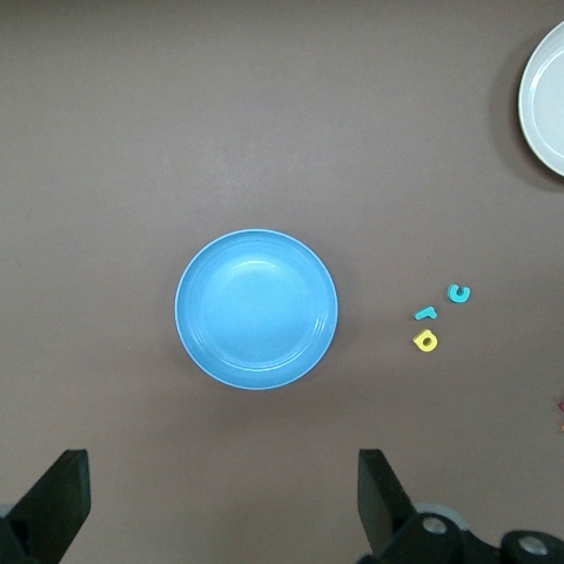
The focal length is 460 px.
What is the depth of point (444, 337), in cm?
57.6
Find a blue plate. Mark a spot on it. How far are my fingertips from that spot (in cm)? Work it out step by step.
Where the fingertips would meet: at (225, 459), depth ≈ 16.4 cm
Blue plate: at (256, 310), depth ≈ 57.0 cm
Ahead = object depth − fingertip depth = 57.0 − 16.4 = 40.6 cm
Right of the fingertips ≈ 1.4 cm
Down from the fingertips ≈ -3.3 cm
Total distance = √(ahead² + right² + down²) = √(40.6² + 1.4² + (-3.3)²) = 40.8 cm
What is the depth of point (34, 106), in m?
0.553
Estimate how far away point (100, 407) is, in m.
0.594
